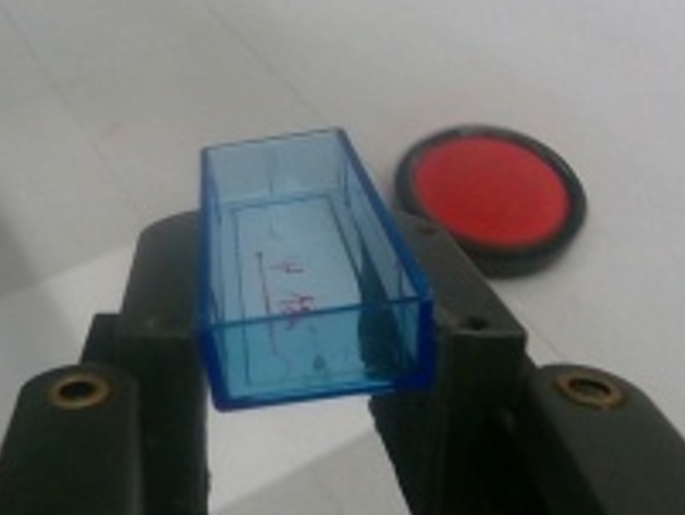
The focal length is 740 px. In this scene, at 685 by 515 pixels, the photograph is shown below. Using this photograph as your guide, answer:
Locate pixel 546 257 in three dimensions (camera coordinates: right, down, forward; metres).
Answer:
(0.069, 0.000, 0.271)

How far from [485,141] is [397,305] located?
0.777ft

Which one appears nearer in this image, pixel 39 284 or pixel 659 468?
pixel 659 468

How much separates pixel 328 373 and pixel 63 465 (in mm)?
30

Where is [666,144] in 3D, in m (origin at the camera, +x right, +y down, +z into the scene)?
(0.131, -0.047, 0.329)

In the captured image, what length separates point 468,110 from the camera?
1.095 feet

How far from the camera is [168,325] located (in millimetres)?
77

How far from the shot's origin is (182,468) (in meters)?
0.077

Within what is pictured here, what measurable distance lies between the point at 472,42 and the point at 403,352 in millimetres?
312

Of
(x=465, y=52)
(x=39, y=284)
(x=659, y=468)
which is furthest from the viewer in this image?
(x=465, y=52)

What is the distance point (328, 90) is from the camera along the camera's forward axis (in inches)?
13.19

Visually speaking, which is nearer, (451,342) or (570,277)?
(451,342)

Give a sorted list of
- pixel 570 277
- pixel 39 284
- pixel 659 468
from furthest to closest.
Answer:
pixel 570 277, pixel 39 284, pixel 659 468

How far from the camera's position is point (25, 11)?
35.9 centimetres

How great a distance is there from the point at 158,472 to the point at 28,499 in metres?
0.024

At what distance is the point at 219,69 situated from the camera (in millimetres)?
339

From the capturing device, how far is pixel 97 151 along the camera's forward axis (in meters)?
0.300

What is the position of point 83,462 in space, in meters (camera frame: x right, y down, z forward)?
(-0.021, 0.017, 0.059)

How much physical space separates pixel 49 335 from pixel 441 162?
16.0 cm

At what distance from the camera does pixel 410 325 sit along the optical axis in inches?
3.09

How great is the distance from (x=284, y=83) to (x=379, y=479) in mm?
186

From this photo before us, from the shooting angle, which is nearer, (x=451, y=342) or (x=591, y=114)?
(x=451, y=342)

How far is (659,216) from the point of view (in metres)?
0.302
